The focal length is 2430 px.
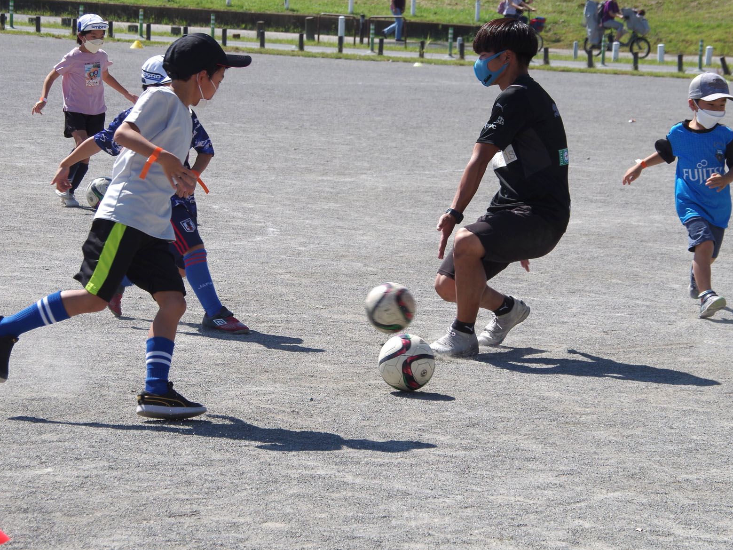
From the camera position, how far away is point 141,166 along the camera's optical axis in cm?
1147

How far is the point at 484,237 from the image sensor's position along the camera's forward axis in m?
14.2

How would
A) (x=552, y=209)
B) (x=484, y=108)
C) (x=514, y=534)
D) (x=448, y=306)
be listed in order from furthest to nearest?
(x=484, y=108) > (x=448, y=306) > (x=552, y=209) > (x=514, y=534)

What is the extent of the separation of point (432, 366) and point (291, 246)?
25.2ft

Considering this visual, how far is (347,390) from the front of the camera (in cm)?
1287

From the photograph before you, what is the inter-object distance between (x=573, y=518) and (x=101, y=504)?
5.85 feet

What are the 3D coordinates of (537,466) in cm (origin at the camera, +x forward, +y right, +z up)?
(1045, 73, -82)

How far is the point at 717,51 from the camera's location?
74141 millimetres

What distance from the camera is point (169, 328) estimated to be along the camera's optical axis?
1146 cm

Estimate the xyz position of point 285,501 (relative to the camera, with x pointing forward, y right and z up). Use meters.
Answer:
(9.35, -0.31, -0.87)

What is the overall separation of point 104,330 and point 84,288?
12.0 feet

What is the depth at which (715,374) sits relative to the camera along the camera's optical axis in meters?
14.1

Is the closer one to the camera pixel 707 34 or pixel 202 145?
pixel 202 145

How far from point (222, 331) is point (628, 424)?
400 centimetres

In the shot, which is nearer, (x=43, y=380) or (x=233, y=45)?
(x=43, y=380)

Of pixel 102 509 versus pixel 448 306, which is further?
pixel 448 306

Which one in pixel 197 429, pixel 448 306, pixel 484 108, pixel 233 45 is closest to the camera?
pixel 197 429

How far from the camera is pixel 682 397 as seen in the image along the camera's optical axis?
42.5 ft

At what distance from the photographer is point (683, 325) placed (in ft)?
54.0

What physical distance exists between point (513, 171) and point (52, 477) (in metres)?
5.36

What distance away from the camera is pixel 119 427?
11146 millimetres

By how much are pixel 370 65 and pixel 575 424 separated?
49.9 meters

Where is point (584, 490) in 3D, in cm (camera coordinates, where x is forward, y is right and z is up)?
(990, 89, -87)
